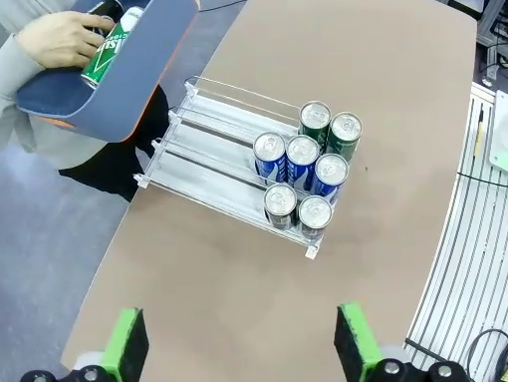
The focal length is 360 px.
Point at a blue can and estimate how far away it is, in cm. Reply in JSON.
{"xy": [303, 149], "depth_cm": 54.7}
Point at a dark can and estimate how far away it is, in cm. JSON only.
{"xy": [281, 198], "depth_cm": 54.7}
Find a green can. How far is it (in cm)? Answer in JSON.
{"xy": [97, 64], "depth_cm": 47.5}
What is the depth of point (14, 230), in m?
1.708
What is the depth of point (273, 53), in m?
0.768
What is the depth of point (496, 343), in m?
0.652
